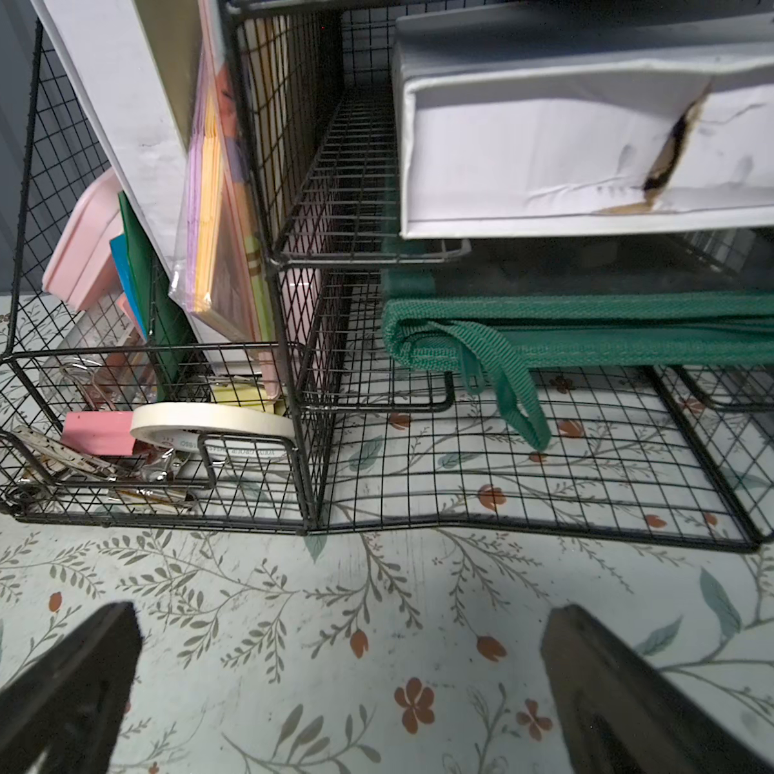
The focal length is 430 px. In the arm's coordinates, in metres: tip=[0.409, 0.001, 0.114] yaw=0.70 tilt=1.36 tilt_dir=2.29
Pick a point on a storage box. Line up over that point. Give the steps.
Storage box: pixel (572, 127)
Spot straight below the gripper: (367, 765)
Gap right in the picture ≈ 0.070 m
Gap up in the picture ≈ 0.099 m
Picture right, in the arm's axes = (cos(yaw), sin(yaw)) = (cos(0.70), sin(0.70)) = (0.765, 0.644)
Picture up, in the arm's axes = (-sin(yaw), cos(yaw)) = (-0.644, 0.765)
Move = gap right · picture right + gap up · picture up = 0.070 · (0.765, 0.644) + 0.099 · (-0.644, 0.765) = (-0.010, 0.121) m
New position = tip + move = (0.409, 0.001) + (-0.010, 0.121) = (0.399, 0.122) m
Distance to move = √((-0.010)² + 0.121²) = 0.121 m
Lined up already (within 0.02 m)? 0.121 ≥ 0.02, so no
